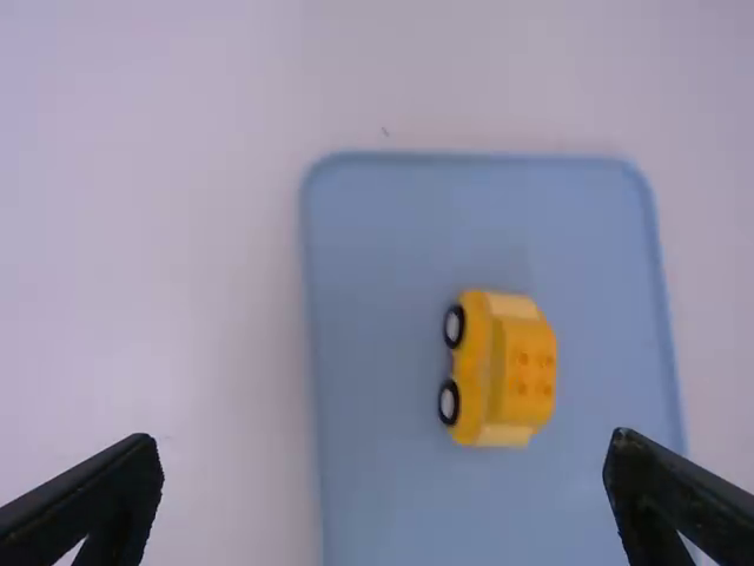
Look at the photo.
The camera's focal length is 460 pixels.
Prompt: Relative to the gripper in the camera image, which side does the yellow taxi @ (509,372) occupy, left or right? Format: JSON
Response: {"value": "right"}

Prompt: Poking the yellow taxi @ (509,372) so it moves away from the image's vertical centre line: right or left side? Format: JSON
Response: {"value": "left"}

